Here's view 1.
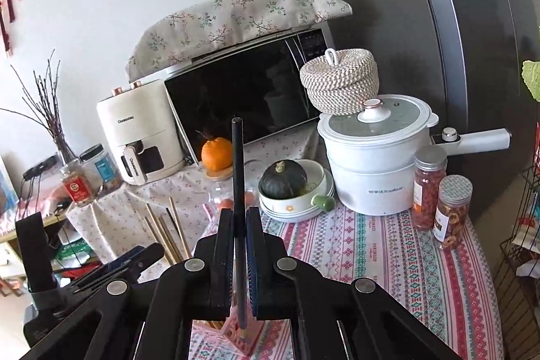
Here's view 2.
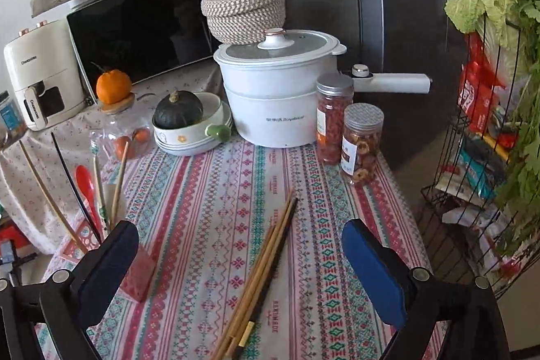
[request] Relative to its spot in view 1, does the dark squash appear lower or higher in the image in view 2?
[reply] Higher.
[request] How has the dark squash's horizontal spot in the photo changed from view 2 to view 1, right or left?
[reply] Right.
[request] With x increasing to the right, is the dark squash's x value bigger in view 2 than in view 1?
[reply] No.
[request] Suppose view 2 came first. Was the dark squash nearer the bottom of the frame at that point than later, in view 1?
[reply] No.
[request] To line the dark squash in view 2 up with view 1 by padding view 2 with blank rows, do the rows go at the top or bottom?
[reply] Top.
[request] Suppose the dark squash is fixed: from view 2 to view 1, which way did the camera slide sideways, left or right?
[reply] Left.
